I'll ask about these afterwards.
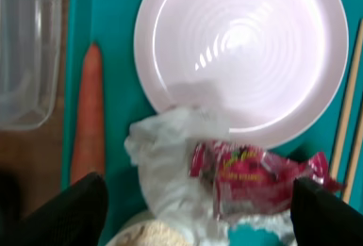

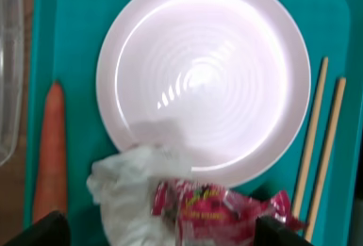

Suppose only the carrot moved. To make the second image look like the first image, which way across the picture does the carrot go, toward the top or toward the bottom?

Toward the top

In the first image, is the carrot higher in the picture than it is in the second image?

Yes

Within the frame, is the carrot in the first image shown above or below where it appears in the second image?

Above

